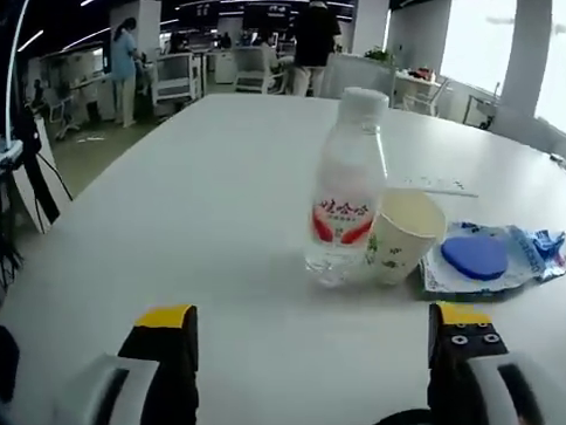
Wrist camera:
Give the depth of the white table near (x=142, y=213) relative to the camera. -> Around 30.9 cm
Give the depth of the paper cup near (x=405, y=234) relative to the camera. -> Around 17.7 cm
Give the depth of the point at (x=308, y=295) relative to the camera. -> Around 22.4 cm
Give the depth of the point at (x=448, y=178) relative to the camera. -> Around 41.2 cm
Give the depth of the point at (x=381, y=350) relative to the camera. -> Around 17.5 cm
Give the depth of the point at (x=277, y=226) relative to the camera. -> Around 29.9 cm
